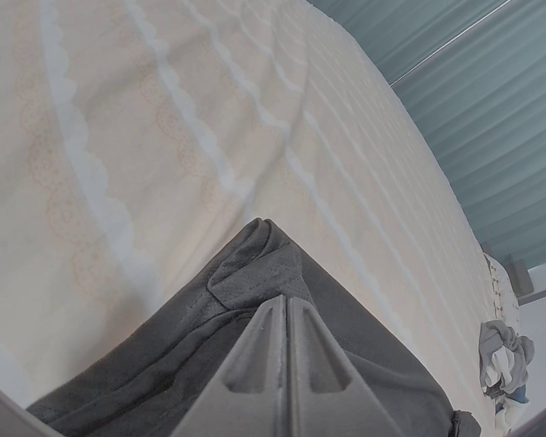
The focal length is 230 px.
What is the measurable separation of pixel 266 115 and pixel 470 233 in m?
1.185

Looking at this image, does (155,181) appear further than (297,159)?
No

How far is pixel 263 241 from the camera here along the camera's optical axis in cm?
13.2

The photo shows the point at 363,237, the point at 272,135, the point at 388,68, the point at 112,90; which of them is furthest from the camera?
the point at 388,68

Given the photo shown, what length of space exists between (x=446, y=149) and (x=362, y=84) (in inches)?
44.47

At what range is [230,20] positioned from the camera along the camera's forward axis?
0.738 feet

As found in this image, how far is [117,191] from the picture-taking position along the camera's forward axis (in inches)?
4.10

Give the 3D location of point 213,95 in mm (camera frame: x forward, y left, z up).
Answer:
(167, 49, 98)

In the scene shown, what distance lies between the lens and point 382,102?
0.607 m

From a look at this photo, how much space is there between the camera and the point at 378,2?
99.9cm

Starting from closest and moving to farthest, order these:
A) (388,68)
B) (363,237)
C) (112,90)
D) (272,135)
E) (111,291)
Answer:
(111,291), (112,90), (272,135), (363,237), (388,68)

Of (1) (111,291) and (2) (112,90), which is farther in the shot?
(2) (112,90)

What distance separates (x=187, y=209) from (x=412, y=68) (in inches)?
64.31

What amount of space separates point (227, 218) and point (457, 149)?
64.51 inches

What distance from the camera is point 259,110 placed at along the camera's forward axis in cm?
19.6

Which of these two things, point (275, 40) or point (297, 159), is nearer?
point (297, 159)

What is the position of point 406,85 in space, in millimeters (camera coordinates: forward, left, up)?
(1176, -862, 835)

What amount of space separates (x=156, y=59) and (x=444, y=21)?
65.87 inches

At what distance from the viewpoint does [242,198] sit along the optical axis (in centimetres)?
15.2

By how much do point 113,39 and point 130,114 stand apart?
73mm

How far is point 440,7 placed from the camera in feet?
2.653

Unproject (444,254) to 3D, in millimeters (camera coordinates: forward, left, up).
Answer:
(432, -374, -90)

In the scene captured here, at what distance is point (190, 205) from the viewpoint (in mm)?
128
